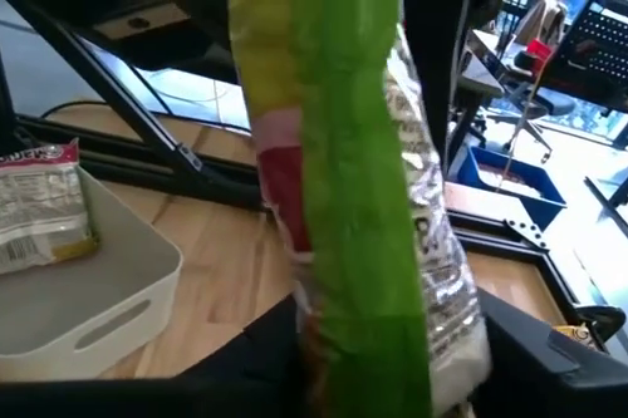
Please estimate how far the packet seen at (15, 209) lies ahead of the gripper tips along its pointing axis. [centimeters] Number only. Answer: 22.0
Left or right of the gripper: the packet seen at (15, 209)? Answer: left
